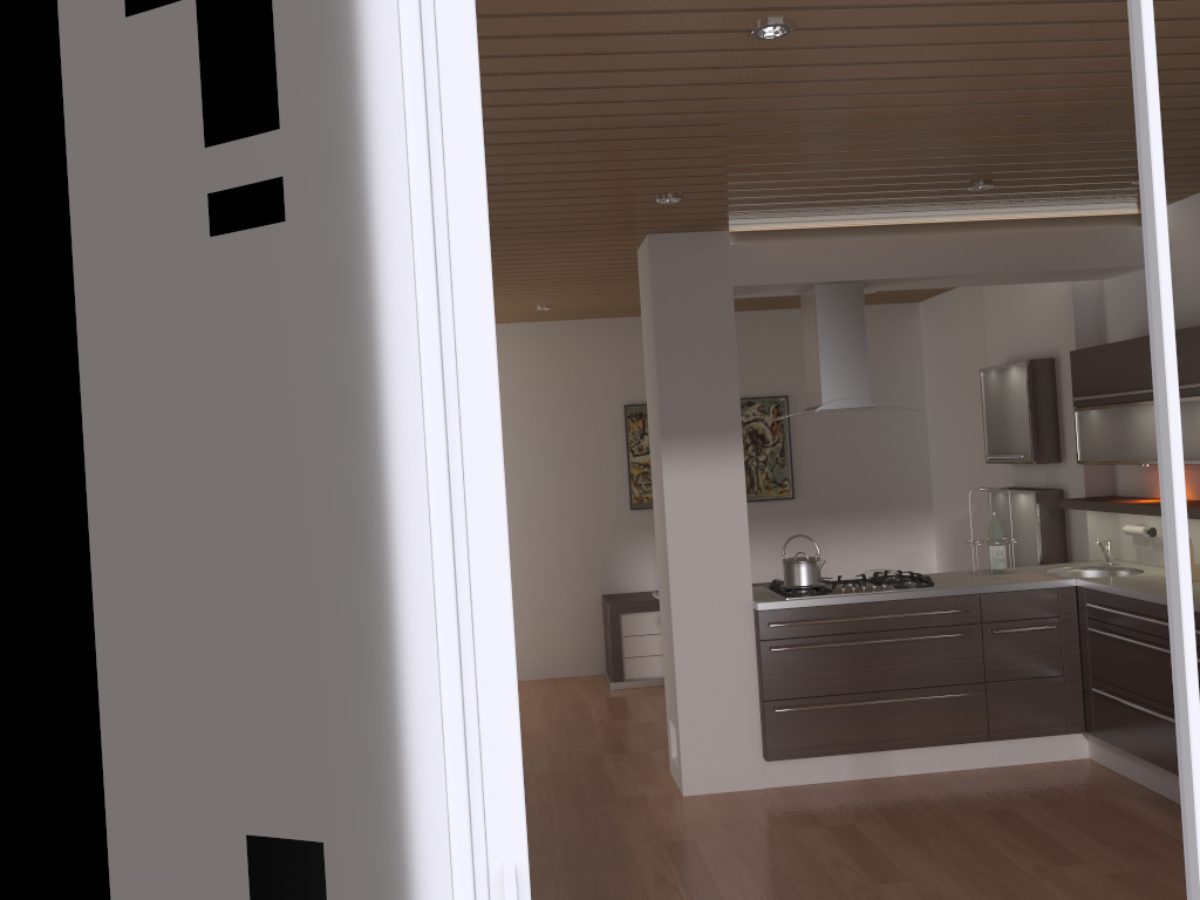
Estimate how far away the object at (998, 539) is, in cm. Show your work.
Edges: (994, 512), (998, 572)
Real size: about 31.4 cm
Apparent size = sqrt((998 - 994)^2 + (572 - 512)^2) = 60 px
Focal length: about 1040 px
Distance = focal length * real size / apparent size = 1040 * 31.4 / 60 = 544.3 cm
